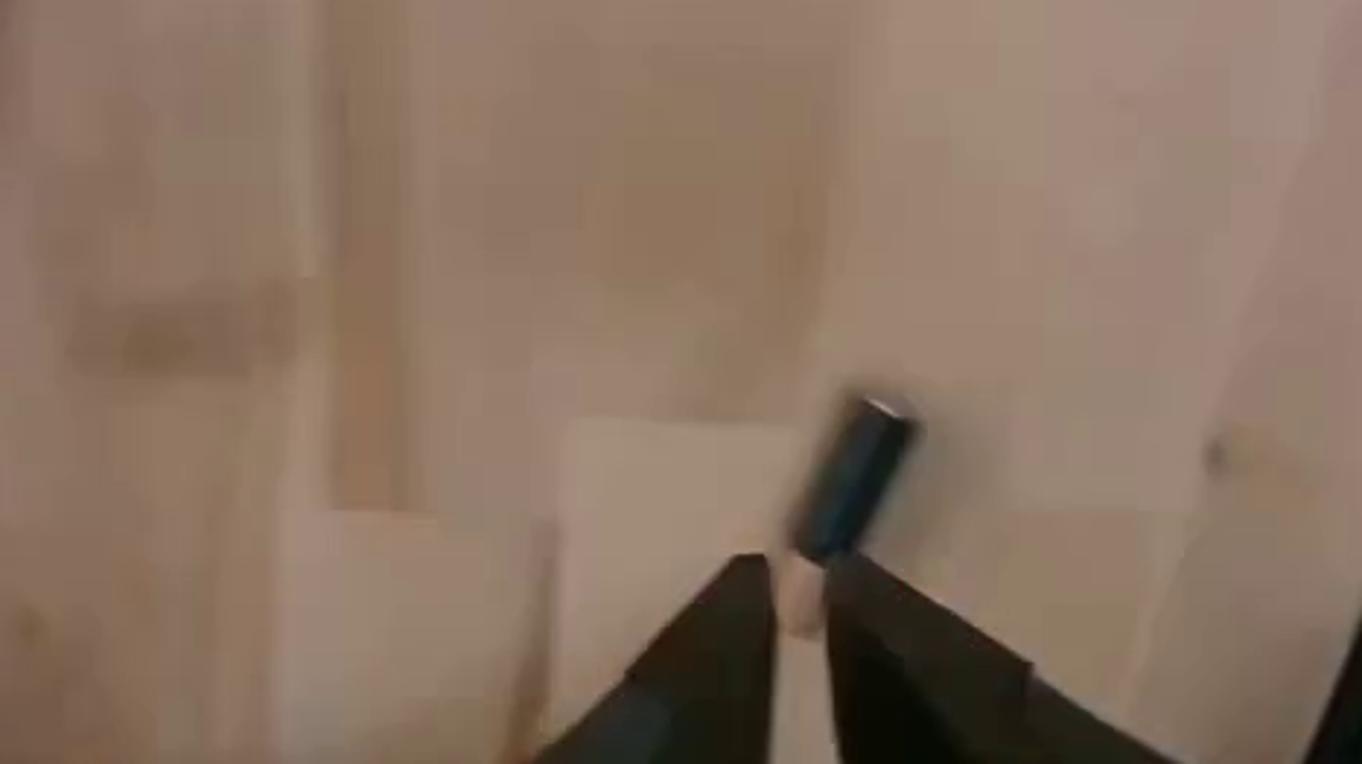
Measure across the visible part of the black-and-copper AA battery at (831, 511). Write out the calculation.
Actual size ≈ 1.4 cm
Edge pixels: (802, 498), (868, 529)
Apparent size = √((868 - 802)² + (529 - 498)²) = 73 px
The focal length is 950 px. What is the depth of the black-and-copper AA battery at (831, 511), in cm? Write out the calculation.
Distance from the camera = focal length · actual size / apparent size = 950 · 1.4 / 73 = 18.2 cm
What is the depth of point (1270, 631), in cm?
22.2
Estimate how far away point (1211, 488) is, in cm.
20.5
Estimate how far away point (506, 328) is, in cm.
17.2
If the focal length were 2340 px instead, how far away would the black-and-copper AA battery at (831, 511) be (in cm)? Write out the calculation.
Distance from the camera = focal length · actual size / apparent size = 2340 · 1.4 / 73 = 44.9 cm
